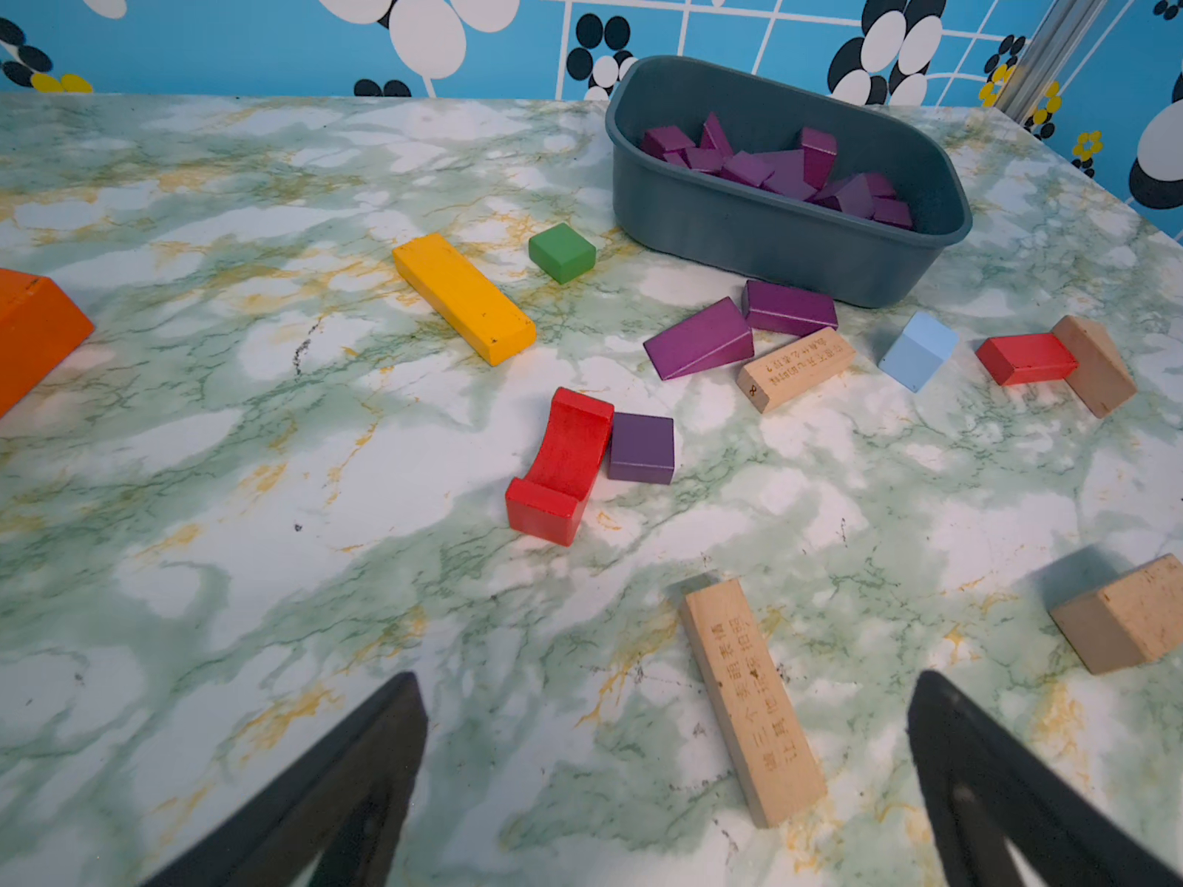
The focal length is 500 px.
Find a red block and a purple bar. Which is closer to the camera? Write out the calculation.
Red block: pixel (546, 497), depth ≈ 20.0 cm
Purple bar: pixel (709, 340), depth ≈ 28.9 cm
Depths: 20.0 < 28.9
Closer to the camera: red block
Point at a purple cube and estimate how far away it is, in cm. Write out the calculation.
Position in the image: (640, 448)
Endpoints: (639, 481), (646, 415)
Span in the image = √((646 − 639)² + (481 − 415)²) = 66 px
Real span ≈ 3.1 cm
Depth = focal length × real span ÷ span in the image = 500 × 3.1 ÷ 66 = 23.5 cm
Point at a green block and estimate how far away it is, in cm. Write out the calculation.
Position in the image: (561, 250)
Endpoints: (539, 233), (585, 271)
Span in the image = √((585 − 539)² + (271 − 233)²) = 60 px
Real span ≈ 3.6 cm
Depth = focal length × real span ÷ span in the image = 500 × 3.6 ÷ 60 = 30.0 cm
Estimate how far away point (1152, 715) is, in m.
0.223
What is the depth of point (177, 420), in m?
0.218
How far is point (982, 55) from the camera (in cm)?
62.5
